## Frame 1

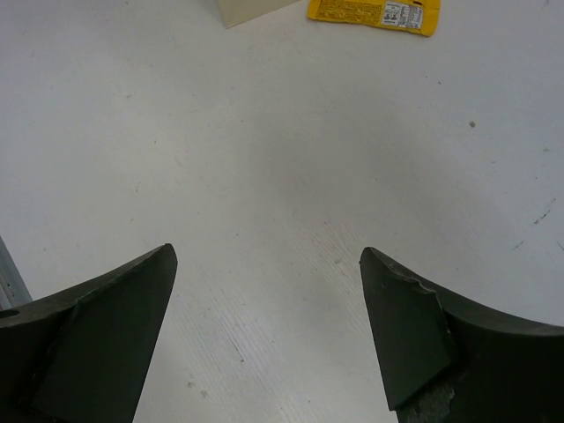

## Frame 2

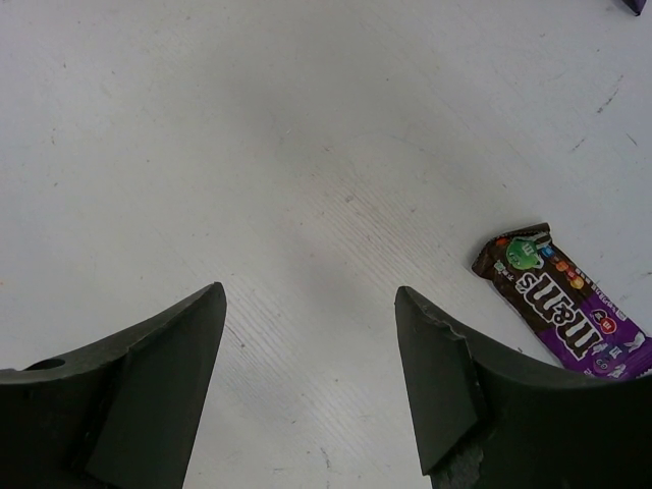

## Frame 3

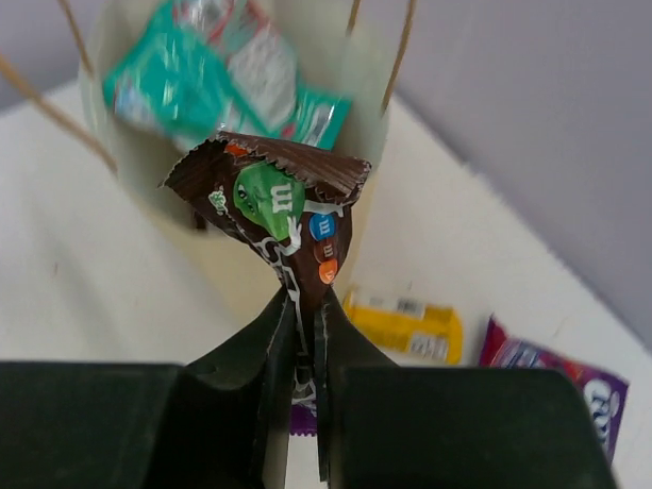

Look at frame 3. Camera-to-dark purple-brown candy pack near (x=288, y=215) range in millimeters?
About 110 mm.
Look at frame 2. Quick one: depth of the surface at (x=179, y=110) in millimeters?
About 294 mm.
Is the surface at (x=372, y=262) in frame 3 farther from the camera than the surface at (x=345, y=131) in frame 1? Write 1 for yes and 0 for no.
1
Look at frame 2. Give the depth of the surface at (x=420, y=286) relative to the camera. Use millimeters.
About 288 mm.
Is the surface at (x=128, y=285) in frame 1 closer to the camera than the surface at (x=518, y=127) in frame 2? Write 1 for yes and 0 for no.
1
